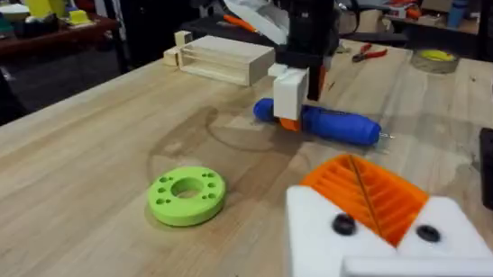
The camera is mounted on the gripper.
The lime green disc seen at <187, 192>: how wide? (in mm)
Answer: 87 mm
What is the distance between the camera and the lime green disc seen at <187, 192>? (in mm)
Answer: 406 mm
